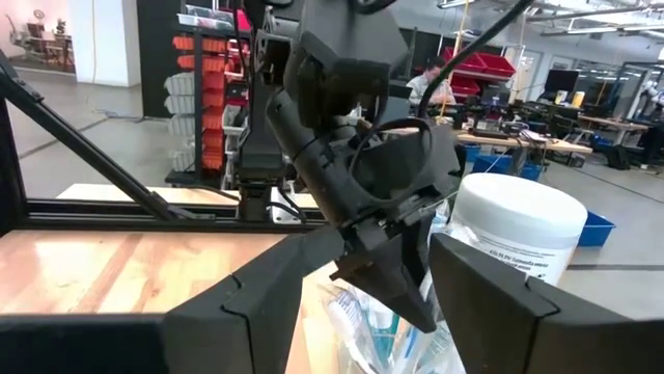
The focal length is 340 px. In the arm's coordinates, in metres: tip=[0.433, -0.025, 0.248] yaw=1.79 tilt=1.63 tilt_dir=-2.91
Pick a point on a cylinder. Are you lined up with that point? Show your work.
Cylinder: pixel (524, 217)
Where the gripper would land if lowered straight down: below the image
Gap right in the image: about 0.144 m
Gap up in the image: about 0.146 m
Image right, in the arm's axes = (cos(yaw), sin(yaw)) = (cos(1.79), sin(1.79)) = (-0.217, 0.976)
Image up, in the arm's axes = (-sin(yaw), cos(yaw)) = (-0.976, -0.217)
Move = gap right * image right + gap up * image up = 0.144 * (-0.217, 0.976) + 0.146 * (-0.976, -0.217) = (-0.174, 0.109) m
Target = tip + move = (0.433, -0.025) + (-0.174, 0.109) = (0.259, 0.084) m
Distance to move = sqrt((-0.174)^2 + 0.109^2) = 0.205 m
Lined up (within 0.02 m)? 0.205 >= 0.02, so no
